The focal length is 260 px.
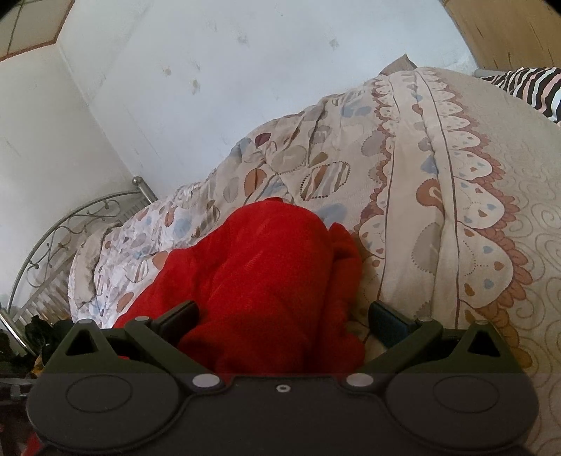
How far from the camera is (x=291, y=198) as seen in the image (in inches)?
14.09

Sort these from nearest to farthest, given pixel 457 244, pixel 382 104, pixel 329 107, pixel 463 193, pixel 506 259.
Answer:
pixel 506 259, pixel 457 244, pixel 463 193, pixel 382 104, pixel 329 107

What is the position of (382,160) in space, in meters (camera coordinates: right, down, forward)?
(0.117, -0.097, 0.287)

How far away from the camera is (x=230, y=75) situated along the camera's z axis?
47.96 inches

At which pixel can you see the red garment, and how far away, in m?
(267, 281), 0.116 m

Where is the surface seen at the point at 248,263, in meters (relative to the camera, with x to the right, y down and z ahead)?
(-0.018, 0.011, 0.135)

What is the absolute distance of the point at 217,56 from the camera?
1161mm

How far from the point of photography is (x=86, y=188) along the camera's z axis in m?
1.497

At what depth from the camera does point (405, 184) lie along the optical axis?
204mm

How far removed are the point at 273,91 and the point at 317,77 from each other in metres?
0.248

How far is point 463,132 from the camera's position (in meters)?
0.204

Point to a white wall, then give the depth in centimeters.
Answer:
[245,88], 124.3 centimeters

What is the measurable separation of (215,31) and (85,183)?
1376mm

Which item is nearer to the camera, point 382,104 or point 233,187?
point 382,104

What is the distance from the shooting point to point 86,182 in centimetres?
150.4

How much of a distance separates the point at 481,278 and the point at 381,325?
2.13 inches

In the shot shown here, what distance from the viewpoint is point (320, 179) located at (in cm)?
35.0

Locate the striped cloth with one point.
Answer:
[526, 88]

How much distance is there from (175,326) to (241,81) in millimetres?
1460

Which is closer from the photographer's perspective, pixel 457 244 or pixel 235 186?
pixel 457 244
